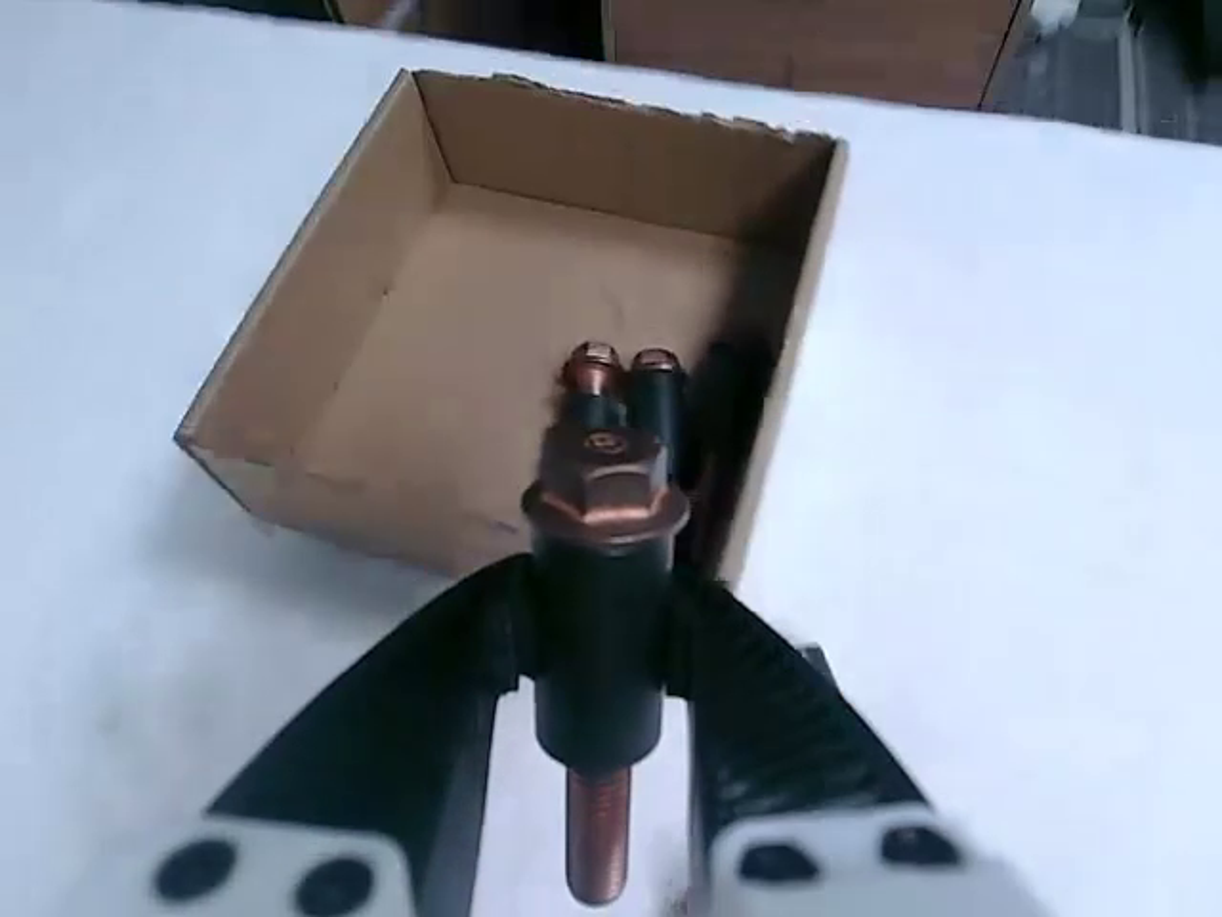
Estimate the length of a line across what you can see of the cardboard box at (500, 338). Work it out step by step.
Physical size ≈ 16.4 cm
Opposite edges: (445, 572), (559, 92)
Size in the image = √((559 − 445)² + (572 − 92)²) = 493 px
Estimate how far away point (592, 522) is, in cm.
12.0
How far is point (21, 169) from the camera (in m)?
0.360
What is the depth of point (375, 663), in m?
0.107
